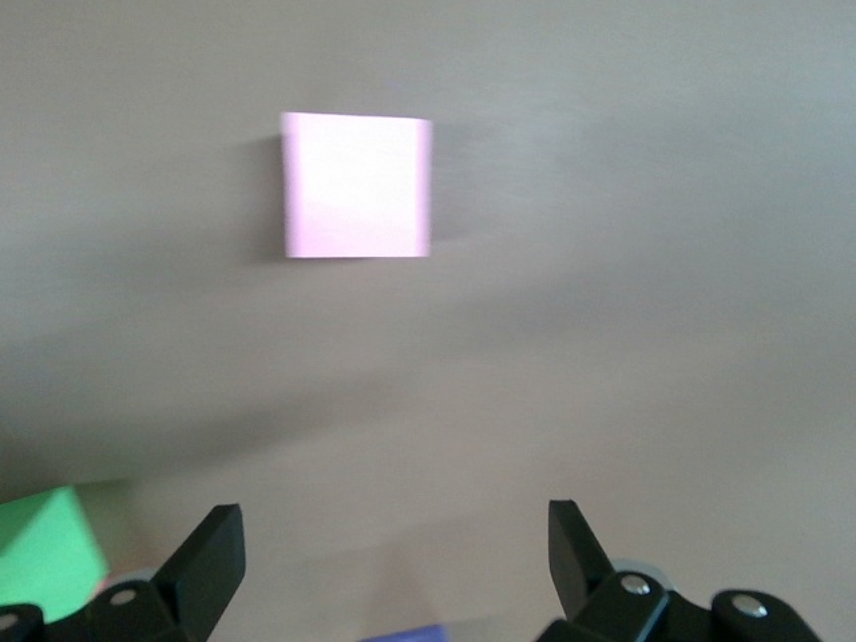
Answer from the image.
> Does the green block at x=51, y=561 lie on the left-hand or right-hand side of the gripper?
Left.
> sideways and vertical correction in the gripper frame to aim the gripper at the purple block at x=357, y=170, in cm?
Left 2.1cm, up 11.9cm.
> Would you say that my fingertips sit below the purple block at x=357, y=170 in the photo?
Yes.
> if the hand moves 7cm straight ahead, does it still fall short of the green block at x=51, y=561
Yes.
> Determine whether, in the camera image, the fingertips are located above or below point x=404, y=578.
Above.
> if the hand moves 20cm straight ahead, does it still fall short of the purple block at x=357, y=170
No.
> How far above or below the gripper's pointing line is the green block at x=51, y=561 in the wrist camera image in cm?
Down 6.8cm.
